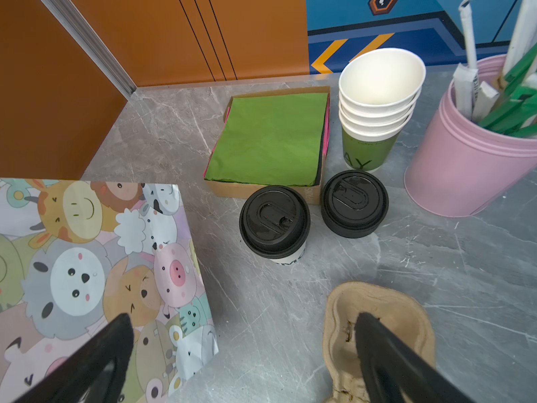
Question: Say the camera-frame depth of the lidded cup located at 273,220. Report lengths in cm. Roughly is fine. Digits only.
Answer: 27

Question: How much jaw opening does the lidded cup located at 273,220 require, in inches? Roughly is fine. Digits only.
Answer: 3

